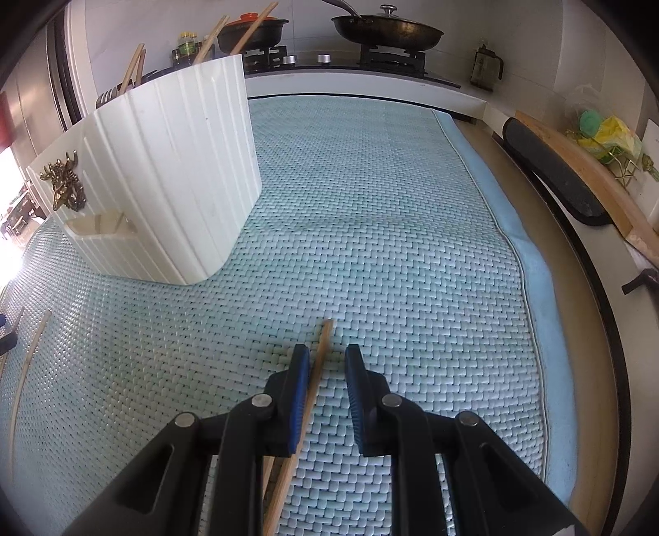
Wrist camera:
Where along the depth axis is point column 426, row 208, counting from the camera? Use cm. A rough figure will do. The camera is 19 cm from point column 426, row 208.
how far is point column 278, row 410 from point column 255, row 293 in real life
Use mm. I'd say 86 mm.
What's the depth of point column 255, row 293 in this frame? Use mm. Maybe 148 mm.
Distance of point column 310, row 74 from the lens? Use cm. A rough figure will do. Roughly 37 cm.
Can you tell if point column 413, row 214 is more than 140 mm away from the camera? yep
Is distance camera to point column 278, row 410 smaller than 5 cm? nope
